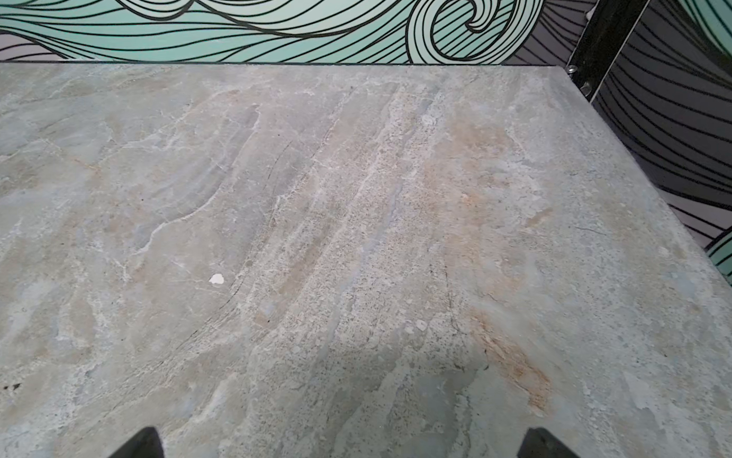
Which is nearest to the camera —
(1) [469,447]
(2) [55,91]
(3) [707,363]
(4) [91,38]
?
(1) [469,447]

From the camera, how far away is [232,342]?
18.8 centimetres

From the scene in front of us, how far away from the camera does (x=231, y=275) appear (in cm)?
21.5

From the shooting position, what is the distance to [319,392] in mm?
177

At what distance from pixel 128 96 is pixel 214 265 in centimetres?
22.5

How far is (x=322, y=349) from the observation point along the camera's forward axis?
192 millimetres

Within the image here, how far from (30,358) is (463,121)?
361 millimetres

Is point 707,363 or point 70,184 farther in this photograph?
point 70,184

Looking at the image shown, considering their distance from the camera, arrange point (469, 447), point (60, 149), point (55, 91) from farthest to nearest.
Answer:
point (55, 91) → point (60, 149) → point (469, 447)

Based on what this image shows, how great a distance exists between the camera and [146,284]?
0.674ft

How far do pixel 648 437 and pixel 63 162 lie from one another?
1.350ft

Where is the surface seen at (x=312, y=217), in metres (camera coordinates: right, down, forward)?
(-0.039, -0.007, 0.254)

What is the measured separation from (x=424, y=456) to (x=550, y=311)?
0.114m

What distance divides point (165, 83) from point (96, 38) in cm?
12.8

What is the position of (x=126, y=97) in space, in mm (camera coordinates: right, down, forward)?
(-233, -118, 331)

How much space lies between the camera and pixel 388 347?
19.7 cm

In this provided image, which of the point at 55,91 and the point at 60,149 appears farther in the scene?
the point at 55,91

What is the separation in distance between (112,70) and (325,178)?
0.276m

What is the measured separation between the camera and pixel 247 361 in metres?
0.183

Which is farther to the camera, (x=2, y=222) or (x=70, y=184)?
(x=70, y=184)

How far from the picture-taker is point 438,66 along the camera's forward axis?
0.424 metres

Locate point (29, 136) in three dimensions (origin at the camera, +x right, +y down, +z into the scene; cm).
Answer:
(-28.7, -7.4, 28.3)

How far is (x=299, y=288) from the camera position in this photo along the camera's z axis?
214mm
